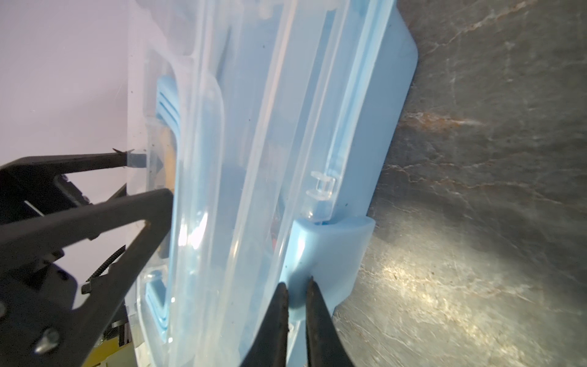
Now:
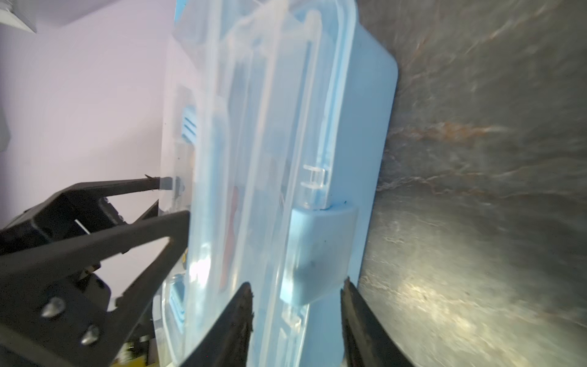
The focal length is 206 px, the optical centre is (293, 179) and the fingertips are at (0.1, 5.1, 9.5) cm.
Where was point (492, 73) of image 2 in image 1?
[471, 66]
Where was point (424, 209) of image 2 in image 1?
[399, 196]
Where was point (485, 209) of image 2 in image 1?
[454, 197]
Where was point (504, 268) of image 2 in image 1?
[466, 250]
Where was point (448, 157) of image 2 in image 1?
[424, 147]
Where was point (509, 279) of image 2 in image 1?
[469, 261]
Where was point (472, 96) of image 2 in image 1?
[451, 88]
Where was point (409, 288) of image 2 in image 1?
[381, 269]
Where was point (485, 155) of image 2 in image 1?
[458, 147]
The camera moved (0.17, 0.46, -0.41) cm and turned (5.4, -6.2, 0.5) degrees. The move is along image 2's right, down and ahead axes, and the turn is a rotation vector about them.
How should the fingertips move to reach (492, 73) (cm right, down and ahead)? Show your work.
Match in image 1: (471, 66)
Lens distortion: small
With the camera's turn undone = (471, 66) rotated by (-5.4, 6.2, -0.5) degrees = (503, 78)
Parallax in x = 503 − 492 = 11 px
Pixels from centre = 503 − 293 = 210 px
Depth = (focal length × move right − pixels from centre × move ahead) ÷ parallax = (206 × 0.17 − 210 × (-0.41)) ÷ 11 = (35.02 − (-86.1)) ÷ 11 = 121.12 ÷ 11 = 11.0 cm
Right of the camera ≈ 10.7 cm
Down from the camera ≈ -5.3 cm
Offset = (right, down, depth) − fingertips = (10.7, -5.3, 11.0) − (0.1, 5.1, 9.5) = (10.6, -10.4, 1.5) cm
Would the fingertips close on that exact spot? no
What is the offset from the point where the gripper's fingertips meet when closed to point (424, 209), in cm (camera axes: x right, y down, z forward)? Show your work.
Match in image 1: (399, 196)
Lens distortion: small
With the camera's turn undone = (399, 196) rotated by (-5.4, 6.2, -0.5) degrees = (431, 216)
Parallax in x = 431 − 424 = 7 px, too small to triangulate
Depth ≈ 13.3 cm
Right of the camera = (x − centre x) × depth ÷ focal length = (424 − 293) × 13.3 ÷ 206 = 8.5 cm
Down from the camera = (y − centre y) × depth ÷ focal length = (209 − 179) × 13.3 ÷ 206 = 1.9 cm
Offset = (right, down, depth) − fingertips = (8.5, 1.9, 13.3) − (0.1, 5.1, 9.5) = (8.4, -3.2, 3.8) cm
Would the fingertips close on that exact spot? no
